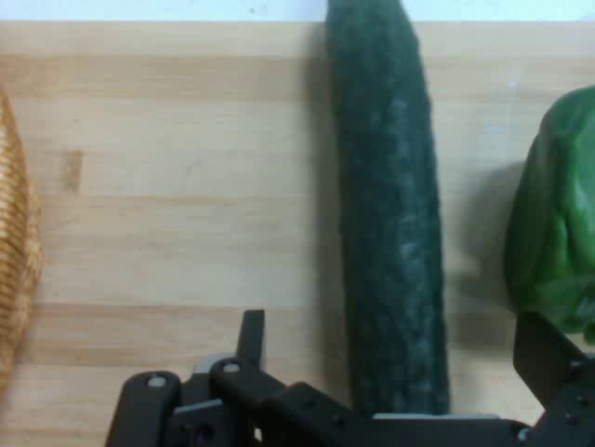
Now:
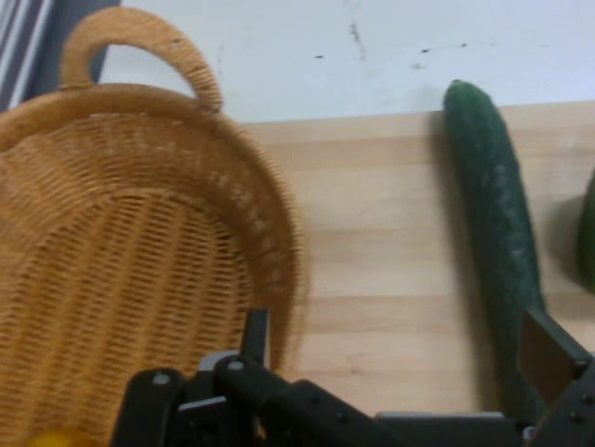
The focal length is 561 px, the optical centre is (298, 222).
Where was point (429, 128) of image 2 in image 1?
[308, 46]
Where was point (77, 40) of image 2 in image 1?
out of view
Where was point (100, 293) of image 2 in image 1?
out of view
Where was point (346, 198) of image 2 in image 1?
[167, 151]
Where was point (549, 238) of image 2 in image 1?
[469, 230]
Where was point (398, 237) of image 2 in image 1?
[240, 217]
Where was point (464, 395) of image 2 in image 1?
out of view
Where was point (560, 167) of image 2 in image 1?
[494, 121]
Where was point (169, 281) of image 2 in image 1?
out of view
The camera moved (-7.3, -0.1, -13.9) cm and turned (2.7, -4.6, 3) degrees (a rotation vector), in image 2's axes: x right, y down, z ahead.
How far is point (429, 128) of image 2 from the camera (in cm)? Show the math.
In image 1: (308, 46)
Lens distortion: small
With the camera's turn undone = (308, 46) rotated by (-2.7, 4.6, -3) degrees = (344, 73)
Parallax in x = 344 − 429 = -85 px
Pixels from centre = 344 − 298 = 46 px
Depth = (focal length × move right − pixels from centre × move ahead) ÷ parallax = (561 × (-7.3) − 46 × (-13.9)) ÷ (-85) = (-4095.3 − (-639.4)) ÷ (-85) = -3455.9 ÷ (-85) = 40.7 cm
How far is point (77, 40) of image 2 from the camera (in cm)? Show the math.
In image 1: out of view, so can't triangulate
Depth ≈ 34.1 cm
